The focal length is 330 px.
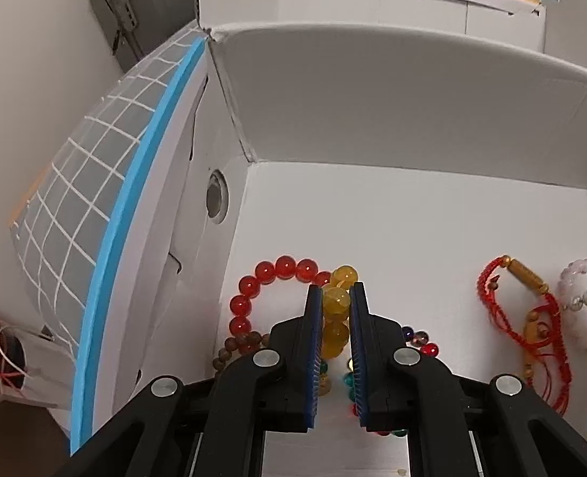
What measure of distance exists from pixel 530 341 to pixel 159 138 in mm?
238

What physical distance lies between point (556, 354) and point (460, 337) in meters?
0.08

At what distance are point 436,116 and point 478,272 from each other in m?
0.11

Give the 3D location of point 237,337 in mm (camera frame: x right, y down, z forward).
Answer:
(-34, 59, 187)

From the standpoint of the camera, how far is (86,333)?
0.09m

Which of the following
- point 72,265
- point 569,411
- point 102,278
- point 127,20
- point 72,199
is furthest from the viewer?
point 127,20

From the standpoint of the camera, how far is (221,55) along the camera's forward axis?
160mm

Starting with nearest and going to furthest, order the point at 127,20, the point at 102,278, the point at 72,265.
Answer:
the point at 102,278
the point at 72,265
the point at 127,20

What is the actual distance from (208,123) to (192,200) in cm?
4.5

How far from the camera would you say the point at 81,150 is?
0.29 metres

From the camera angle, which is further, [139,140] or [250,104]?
[139,140]

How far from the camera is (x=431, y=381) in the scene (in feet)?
0.22

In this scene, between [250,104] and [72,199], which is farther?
[72,199]

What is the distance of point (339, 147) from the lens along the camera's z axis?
224mm

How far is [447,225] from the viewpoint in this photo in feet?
0.70

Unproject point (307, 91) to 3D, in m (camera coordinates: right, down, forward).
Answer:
(0.007, -0.087, 0.180)

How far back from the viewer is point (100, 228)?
0.789 ft

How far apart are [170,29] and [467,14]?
471mm

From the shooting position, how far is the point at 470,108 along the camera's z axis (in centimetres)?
16.9

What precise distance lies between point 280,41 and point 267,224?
0.400 ft

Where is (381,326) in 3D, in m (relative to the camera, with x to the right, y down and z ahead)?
(0.025, 0.026, 0.092)

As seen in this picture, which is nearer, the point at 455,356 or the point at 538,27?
the point at 455,356

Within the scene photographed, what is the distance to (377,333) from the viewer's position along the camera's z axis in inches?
3.54
